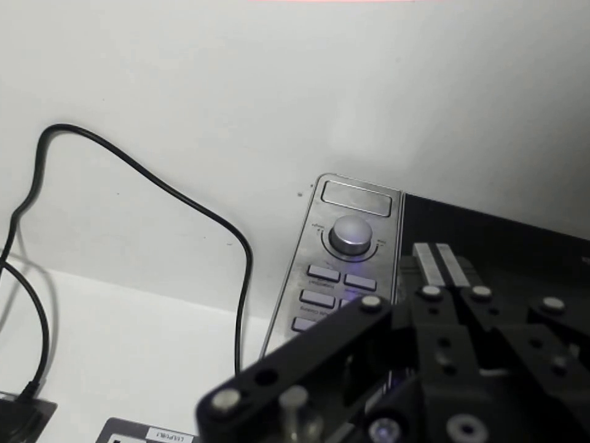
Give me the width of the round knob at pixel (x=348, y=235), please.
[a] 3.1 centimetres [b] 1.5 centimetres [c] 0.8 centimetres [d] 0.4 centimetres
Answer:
[a] 3.1 centimetres
